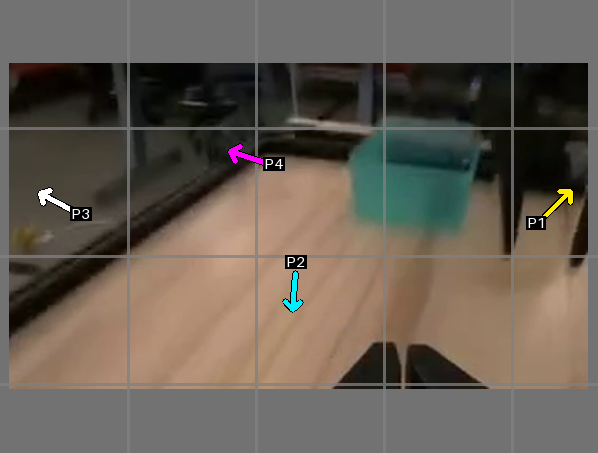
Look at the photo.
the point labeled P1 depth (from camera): 68cm
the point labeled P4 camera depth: 78cm
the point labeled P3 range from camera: 297cm
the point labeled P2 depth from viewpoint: 47cm
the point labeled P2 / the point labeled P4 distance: 36cm
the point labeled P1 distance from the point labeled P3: 277cm
